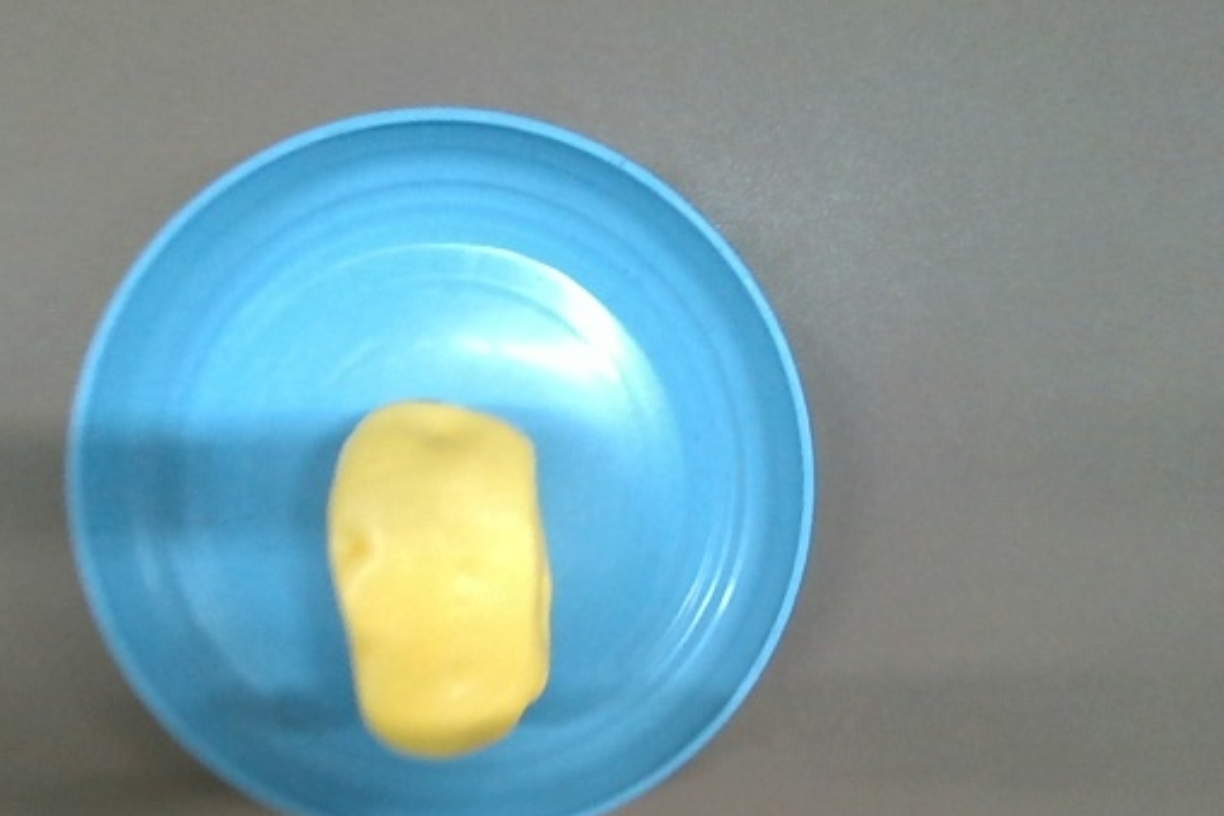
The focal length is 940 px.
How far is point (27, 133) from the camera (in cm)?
25.4
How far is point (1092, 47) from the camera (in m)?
0.244
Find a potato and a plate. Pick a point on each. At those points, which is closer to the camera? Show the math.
Potato: pixel (438, 578), depth ~ 22.1 cm
Plate: pixel (177, 312), depth ~ 24.8 cm
Compare the depths: 22.1 < 24.8
Closer to the camera: potato
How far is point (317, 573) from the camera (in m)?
0.269
